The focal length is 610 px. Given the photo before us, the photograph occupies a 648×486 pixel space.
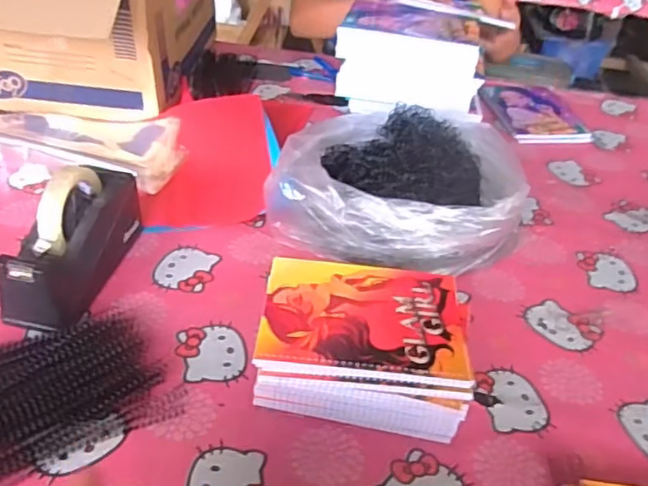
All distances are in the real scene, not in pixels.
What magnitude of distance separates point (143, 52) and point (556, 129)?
0.744m

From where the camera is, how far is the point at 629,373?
0.691m

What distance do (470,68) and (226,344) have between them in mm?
516

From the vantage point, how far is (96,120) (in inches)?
41.04

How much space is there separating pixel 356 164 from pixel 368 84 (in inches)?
6.82

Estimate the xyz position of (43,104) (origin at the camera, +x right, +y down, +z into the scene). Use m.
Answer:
(-0.483, -0.239, 1.045)

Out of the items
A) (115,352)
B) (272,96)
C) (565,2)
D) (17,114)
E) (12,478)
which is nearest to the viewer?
(12,478)

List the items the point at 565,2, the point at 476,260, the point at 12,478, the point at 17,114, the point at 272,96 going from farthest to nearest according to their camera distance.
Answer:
the point at 565,2
the point at 272,96
the point at 17,114
the point at 476,260
the point at 12,478

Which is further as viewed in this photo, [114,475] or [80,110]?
[80,110]

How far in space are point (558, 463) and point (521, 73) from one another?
2019mm

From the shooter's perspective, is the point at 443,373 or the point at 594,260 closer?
the point at 443,373

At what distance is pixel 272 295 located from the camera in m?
0.619

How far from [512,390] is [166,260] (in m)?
0.443

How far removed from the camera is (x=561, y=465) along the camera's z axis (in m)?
0.579

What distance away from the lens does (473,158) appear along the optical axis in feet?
2.630

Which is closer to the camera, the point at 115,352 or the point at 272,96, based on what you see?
the point at 115,352

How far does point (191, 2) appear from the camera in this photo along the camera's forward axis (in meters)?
1.128

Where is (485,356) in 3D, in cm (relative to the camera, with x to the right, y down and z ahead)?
(18.3, 12.9, 68.8)

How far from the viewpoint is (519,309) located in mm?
760

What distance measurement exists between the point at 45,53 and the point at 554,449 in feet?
3.072

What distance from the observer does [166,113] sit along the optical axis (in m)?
1.036

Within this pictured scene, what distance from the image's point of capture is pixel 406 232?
2.355 feet

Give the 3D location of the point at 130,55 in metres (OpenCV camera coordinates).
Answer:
(-0.312, -0.302, 0.976)
